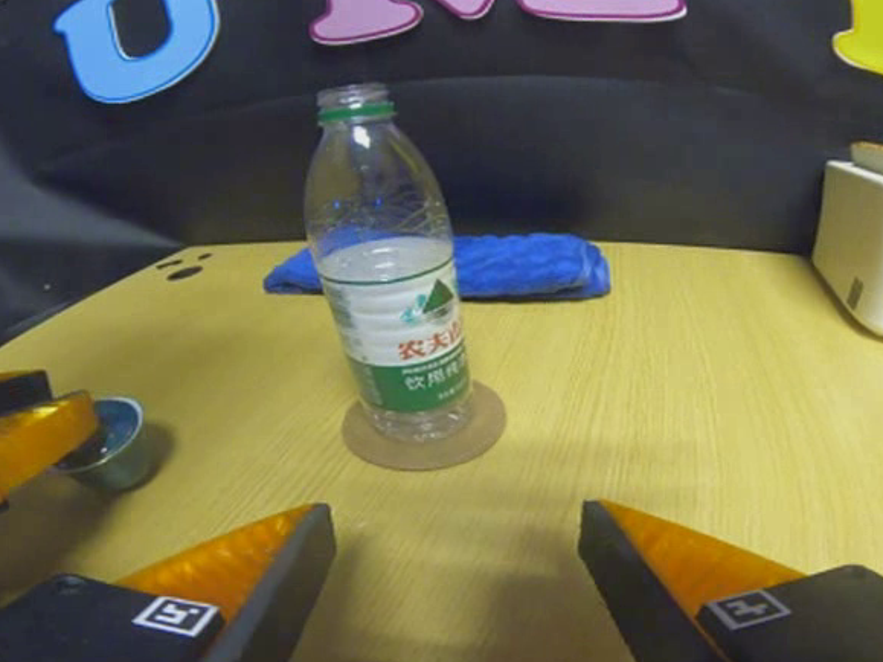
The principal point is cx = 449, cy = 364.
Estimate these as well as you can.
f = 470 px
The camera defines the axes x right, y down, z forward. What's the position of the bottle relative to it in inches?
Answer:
[-1.1, -2.7, 6.8]
